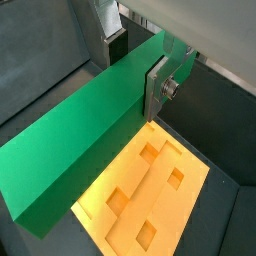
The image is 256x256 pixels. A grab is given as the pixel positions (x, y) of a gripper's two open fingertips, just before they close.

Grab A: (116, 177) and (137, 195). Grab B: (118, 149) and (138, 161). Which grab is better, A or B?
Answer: A

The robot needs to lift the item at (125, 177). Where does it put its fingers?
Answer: [[123, 166], [144, 188]]

